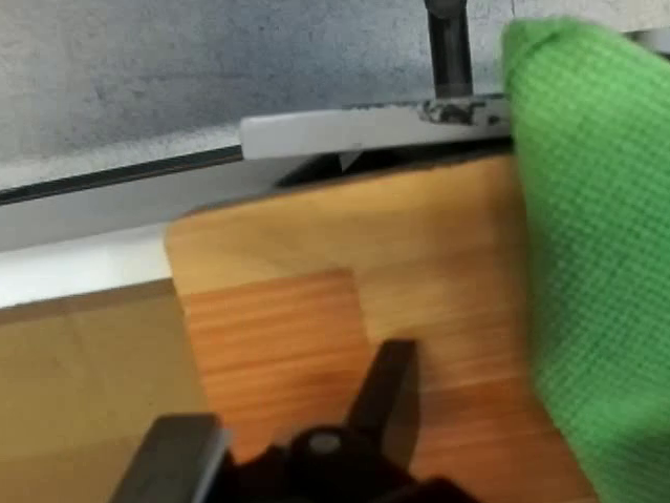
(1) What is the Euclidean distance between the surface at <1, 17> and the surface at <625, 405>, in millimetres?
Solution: 742 millimetres
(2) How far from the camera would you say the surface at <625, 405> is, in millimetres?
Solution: 140 millimetres
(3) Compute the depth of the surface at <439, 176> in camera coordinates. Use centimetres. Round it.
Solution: 15 centimetres
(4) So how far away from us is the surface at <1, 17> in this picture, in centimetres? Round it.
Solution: 75 centimetres
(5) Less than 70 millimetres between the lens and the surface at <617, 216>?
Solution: nope
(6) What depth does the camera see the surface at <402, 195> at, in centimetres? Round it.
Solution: 15 centimetres
